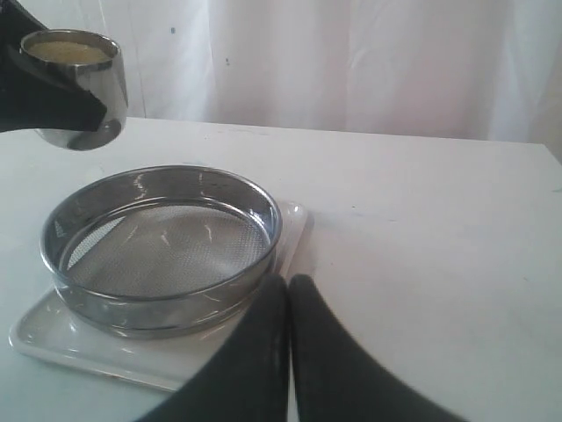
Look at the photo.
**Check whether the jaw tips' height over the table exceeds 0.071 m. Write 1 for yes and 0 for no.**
1

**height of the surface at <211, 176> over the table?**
It's 0.054 m up.

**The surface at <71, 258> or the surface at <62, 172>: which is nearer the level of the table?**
It's the surface at <62, 172>.

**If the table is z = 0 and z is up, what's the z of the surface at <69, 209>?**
Its height is 0.055 m.

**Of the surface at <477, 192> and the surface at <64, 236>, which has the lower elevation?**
It's the surface at <477, 192>.

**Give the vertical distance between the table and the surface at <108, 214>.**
Its height is 0.028 m.

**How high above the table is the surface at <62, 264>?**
It's 0.025 m up.

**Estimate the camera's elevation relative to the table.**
The camera is at 0.264 m.

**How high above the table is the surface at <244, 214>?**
It's 0.021 m up.

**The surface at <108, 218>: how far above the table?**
It's 0.025 m up.

